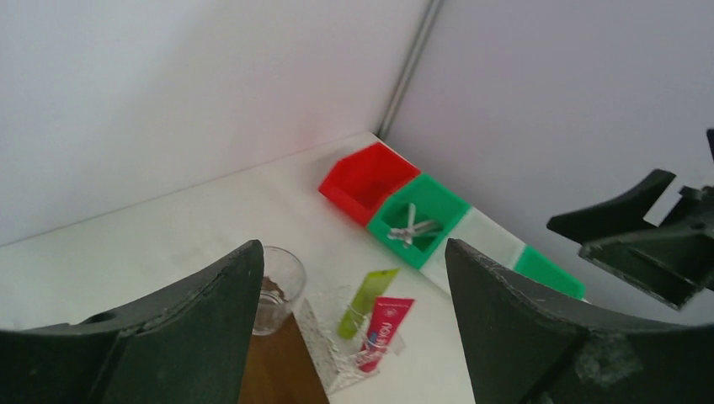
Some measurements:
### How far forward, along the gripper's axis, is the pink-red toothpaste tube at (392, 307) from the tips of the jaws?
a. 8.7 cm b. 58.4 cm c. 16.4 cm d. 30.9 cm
a

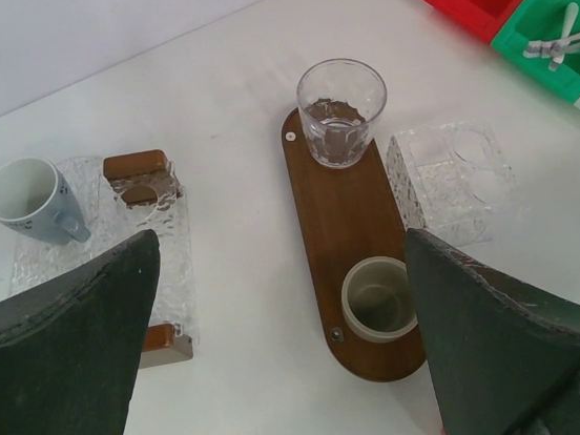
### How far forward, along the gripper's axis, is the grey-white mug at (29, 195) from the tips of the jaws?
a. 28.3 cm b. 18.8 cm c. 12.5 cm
b

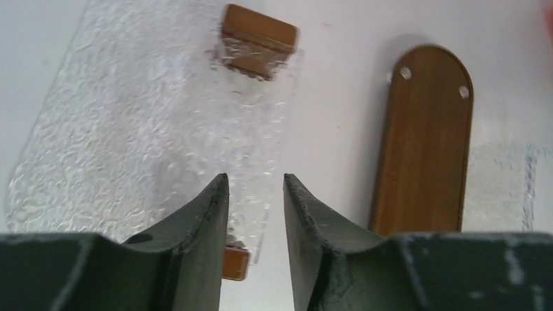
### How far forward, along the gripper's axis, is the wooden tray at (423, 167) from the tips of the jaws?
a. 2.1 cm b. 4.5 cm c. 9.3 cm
c

